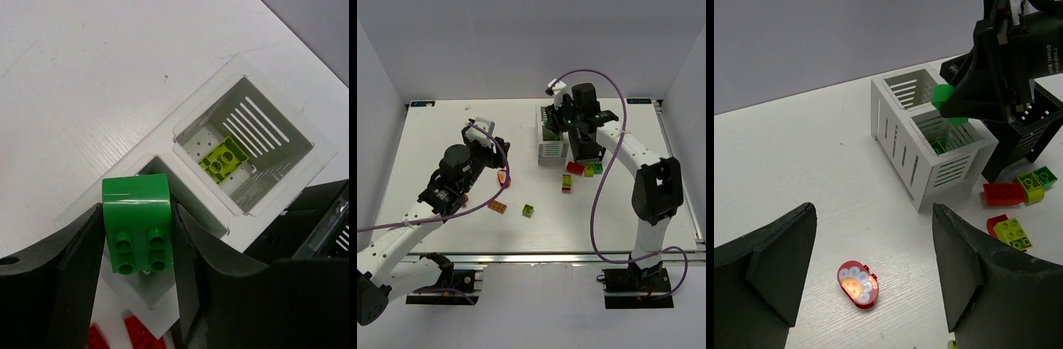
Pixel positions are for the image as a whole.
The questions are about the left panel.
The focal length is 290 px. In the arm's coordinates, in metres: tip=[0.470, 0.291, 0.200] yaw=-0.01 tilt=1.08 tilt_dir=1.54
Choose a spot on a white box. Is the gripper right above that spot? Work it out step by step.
White box: at (259, 120)
Going straight down, the gripper lands at: (138, 210)
Offset right in the picture ≈ 0.102 m
Offset up in the picture ≈ 0.083 m
Picture right, in the arm's axes = (cos(yaw), sin(yaw)) = (cos(-0.01), sin(-0.01)) = (1.000, -0.010)
Picture up, in the arm's axes = (-sin(yaw), cos(yaw)) = (0.010, 1.000)
Move = offset right * picture right + offset up * picture up = 0.102 * (1.000, -0.010) + 0.083 * (0.010, 1.000) = (0.103, 0.082) m
Goal = tip + move = (0.470, 0.291) + (0.103, 0.082) = (0.573, 0.373) m
Length of the move = sqrt(0.103^2 + 0.082^2) = 0.132 m
Lined up (within 0.02 m)? 0.132 >= 0.02, so no
